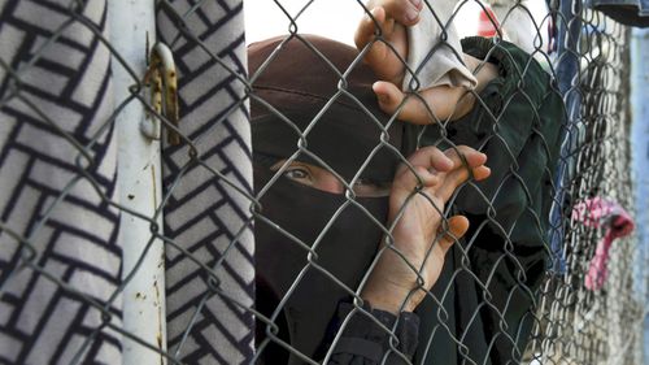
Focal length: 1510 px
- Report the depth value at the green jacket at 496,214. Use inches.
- 65.0 inches
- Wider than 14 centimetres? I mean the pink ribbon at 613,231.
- no
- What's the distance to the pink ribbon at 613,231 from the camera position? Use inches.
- 98.6 inches
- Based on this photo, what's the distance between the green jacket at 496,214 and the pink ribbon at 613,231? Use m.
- 0.903 metres
